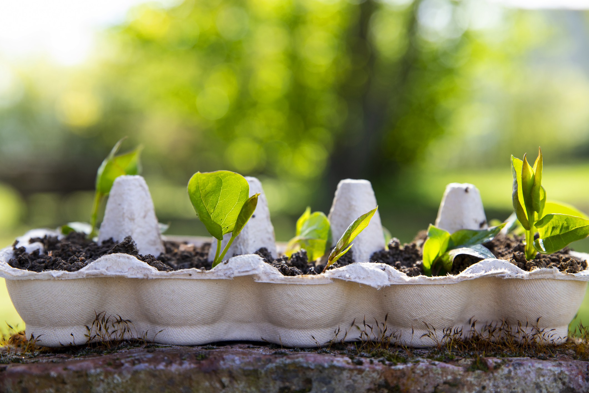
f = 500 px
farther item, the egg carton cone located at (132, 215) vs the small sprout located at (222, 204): the egg carton cone
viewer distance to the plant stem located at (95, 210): 9 inches
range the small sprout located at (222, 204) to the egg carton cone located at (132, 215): 2 inches
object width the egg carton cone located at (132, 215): 1 inch
